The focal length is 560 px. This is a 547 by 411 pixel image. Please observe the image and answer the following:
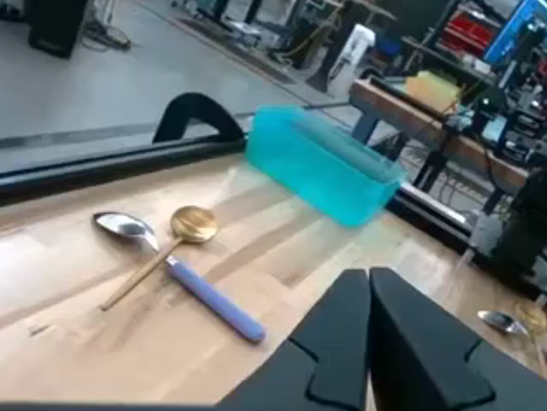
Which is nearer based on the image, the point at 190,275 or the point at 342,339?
the point at 342,339

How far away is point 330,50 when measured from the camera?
524.4 centimetres

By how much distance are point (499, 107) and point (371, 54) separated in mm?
3412

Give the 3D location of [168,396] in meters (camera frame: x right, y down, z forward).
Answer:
(-0.058, 0.107, 0.320)

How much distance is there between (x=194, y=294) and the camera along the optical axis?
41.4cm

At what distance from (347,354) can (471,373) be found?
15 mm

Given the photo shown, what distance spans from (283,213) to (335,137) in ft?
0.640

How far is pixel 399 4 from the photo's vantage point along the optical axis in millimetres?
4901

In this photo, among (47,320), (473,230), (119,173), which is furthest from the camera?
(473,230)

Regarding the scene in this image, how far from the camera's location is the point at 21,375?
0.292m

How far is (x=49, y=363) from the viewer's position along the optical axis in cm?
30.7

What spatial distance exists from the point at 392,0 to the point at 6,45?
126.67 inches

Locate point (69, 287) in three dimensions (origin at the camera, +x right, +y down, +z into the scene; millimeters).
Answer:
(-128, 52, 366)

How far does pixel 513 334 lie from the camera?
1.913 ft

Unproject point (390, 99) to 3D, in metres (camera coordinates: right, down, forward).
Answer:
(0.390, -0.351, 1.817)

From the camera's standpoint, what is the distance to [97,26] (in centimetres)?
412.7

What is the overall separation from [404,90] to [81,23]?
2223 millimetres

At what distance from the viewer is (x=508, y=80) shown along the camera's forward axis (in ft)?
6.046

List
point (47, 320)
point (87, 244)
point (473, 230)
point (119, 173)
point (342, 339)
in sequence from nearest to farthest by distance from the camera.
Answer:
point (342, 339)
point (47, 320)
point (87, 244)
point (119, 173)
point (473, 230)

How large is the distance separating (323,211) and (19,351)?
0.411 m

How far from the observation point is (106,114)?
2.938 m

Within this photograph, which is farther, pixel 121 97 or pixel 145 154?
pixel 121 97

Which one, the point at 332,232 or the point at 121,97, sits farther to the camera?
the point at 121,97
